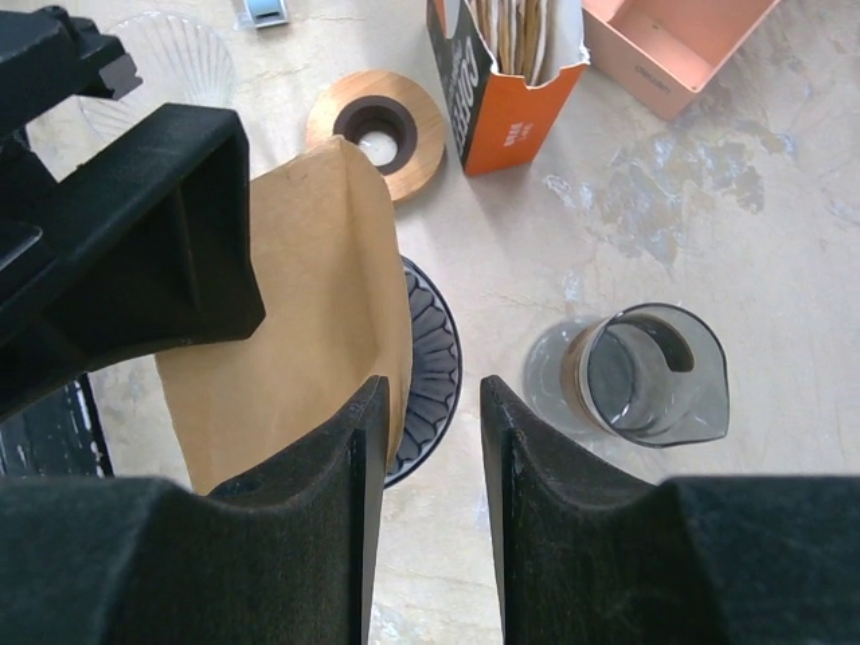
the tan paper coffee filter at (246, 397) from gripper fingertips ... 63 mm
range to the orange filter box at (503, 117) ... 317 mm
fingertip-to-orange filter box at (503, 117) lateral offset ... 40 mm right
